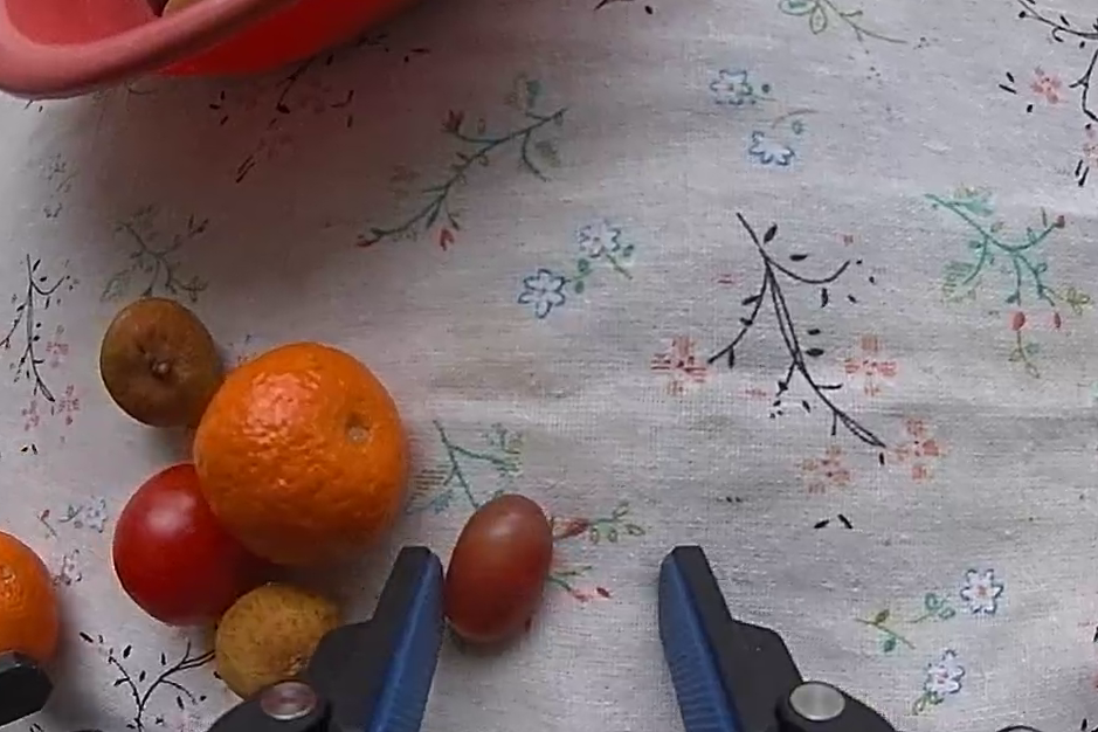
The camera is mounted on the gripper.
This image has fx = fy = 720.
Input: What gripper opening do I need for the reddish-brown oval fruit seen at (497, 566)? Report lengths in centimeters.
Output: About 1.7cm.
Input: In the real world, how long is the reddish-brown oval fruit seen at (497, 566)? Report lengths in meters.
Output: About 0.028m.
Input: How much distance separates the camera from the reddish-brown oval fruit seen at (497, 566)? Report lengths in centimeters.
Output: About 11.8cm.
